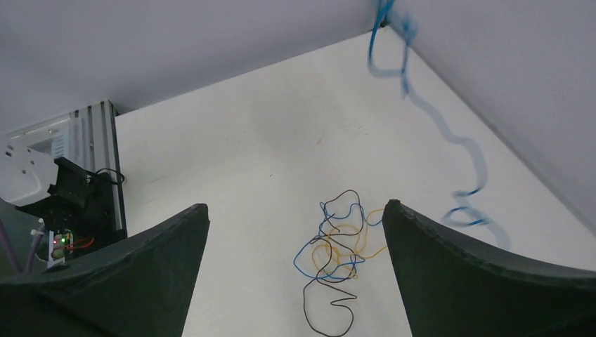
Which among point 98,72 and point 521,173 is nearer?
point 521,173

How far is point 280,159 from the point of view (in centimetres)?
58.7

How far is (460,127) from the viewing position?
0.60m

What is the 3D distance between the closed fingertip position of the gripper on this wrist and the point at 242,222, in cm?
39.4

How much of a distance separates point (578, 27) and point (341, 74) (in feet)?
1.32

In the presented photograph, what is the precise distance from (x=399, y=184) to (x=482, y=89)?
0.27 meters

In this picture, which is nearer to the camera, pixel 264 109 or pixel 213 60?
pixel 264 109

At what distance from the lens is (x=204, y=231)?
139 millimetres

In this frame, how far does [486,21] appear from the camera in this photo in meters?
0.54

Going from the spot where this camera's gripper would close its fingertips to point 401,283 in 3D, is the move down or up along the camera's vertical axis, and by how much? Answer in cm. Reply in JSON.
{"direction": "down", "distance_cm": 2.9}

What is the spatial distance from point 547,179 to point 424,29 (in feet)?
1.34

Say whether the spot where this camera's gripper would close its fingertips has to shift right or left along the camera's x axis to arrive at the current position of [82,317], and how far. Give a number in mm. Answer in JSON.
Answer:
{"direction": "left", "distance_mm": 43}

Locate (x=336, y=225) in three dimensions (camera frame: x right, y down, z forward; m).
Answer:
(0.063, 0.092, 0.511)

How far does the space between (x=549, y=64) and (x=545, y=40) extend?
0.122 feet

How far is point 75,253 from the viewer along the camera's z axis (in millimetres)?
513

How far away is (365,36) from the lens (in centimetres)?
76.1

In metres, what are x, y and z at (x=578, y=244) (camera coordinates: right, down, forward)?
(0.433, 0.114, 0.466)

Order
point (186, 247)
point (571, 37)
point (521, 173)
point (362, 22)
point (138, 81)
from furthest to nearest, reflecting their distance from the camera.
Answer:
point (362, 22)
point (138, 81)
point (521, 173)
point (571, 37)
point (186, 247)

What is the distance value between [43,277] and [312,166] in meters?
0.52

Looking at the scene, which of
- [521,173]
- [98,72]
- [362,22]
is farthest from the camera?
[362,22]

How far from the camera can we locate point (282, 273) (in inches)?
18.76

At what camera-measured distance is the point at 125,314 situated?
77 millimetres

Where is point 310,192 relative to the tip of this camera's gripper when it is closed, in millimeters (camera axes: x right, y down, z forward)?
(22, 21, 397)

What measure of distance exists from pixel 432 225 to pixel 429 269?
16 mm

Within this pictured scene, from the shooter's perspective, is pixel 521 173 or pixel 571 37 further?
pixel 521 173

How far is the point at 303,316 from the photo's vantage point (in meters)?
0.44

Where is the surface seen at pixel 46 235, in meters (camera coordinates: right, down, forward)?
(-0.439, 0.112, 0.522)
